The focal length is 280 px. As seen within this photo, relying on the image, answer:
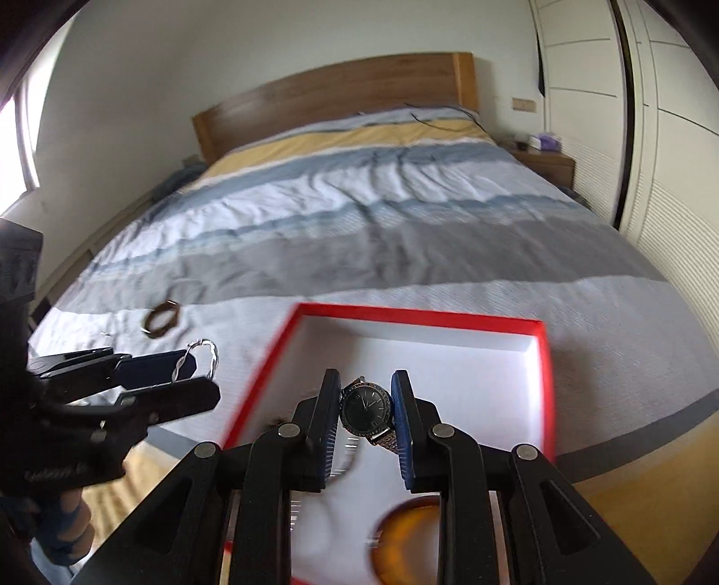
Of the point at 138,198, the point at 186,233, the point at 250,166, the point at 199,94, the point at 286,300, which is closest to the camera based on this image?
the point at 286,300

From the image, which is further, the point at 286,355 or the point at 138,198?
the point at 138,198

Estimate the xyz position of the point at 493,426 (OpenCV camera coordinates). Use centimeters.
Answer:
(8.8, 8.3, 16.4)

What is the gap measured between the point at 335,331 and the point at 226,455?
0.176m

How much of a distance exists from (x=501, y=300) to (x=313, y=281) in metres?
0.207

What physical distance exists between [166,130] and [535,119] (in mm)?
2615

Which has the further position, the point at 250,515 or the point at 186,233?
the point at 186,233

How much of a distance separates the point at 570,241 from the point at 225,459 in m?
0.421

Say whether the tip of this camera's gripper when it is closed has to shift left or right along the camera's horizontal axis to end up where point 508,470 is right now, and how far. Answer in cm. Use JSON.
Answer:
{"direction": "right", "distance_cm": 3.9}

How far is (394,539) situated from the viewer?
4.77 inches

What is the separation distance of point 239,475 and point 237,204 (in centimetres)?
77.3

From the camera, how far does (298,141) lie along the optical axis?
1.138 meters

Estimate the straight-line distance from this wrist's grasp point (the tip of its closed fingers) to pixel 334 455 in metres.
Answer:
0.082

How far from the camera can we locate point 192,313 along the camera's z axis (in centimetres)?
33.0

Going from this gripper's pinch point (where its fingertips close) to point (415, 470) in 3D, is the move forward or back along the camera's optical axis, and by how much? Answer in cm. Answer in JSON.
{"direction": "back", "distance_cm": 6.3}

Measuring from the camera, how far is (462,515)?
46 mm

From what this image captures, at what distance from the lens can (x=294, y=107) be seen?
1.315 metres

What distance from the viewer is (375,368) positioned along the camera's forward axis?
217 millimetres

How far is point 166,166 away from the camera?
1.578 metres

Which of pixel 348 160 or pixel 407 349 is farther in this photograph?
pixel 348 160

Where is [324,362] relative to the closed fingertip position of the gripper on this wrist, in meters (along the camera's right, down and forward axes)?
(-0.036, 0.011, 0.100)

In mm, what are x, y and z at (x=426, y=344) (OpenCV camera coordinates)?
(49, 30, 221)

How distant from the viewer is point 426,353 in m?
0.216

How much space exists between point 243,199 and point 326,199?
0.322 metres

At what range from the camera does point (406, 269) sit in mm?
304

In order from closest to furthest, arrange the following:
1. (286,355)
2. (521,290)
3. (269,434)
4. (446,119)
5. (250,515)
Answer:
(250,515), (269,434), (286,355), (521,290), (446,119)

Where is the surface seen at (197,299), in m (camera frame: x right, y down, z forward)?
(-0.246, -0.011, 0.352)
